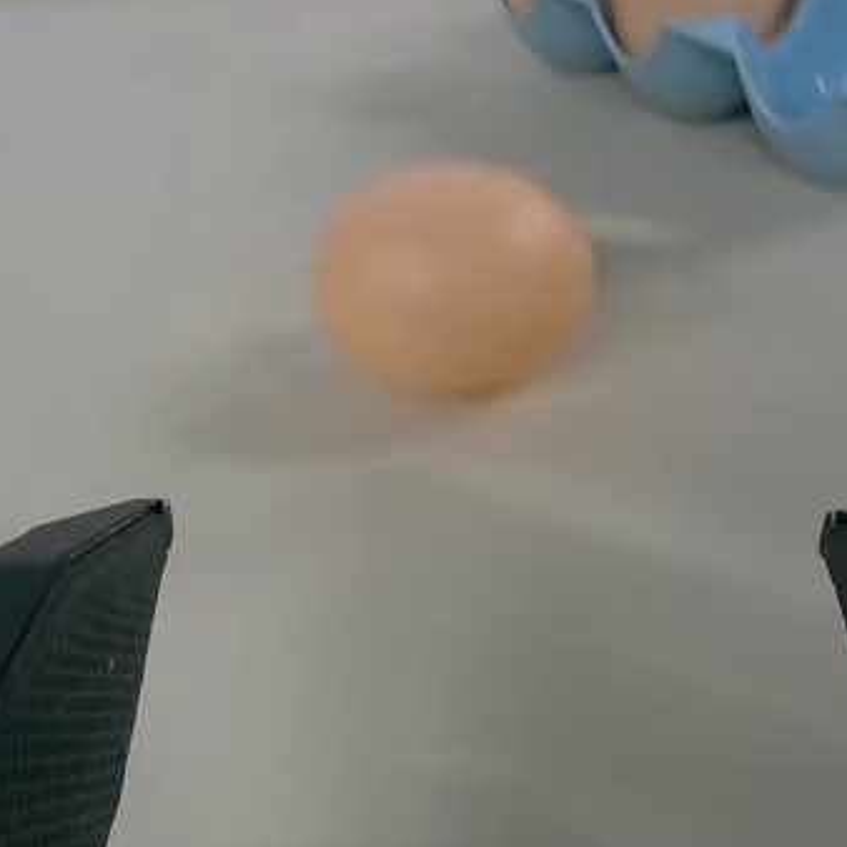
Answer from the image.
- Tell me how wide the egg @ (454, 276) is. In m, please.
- 0.049 m
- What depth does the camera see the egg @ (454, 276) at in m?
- 0.162 m
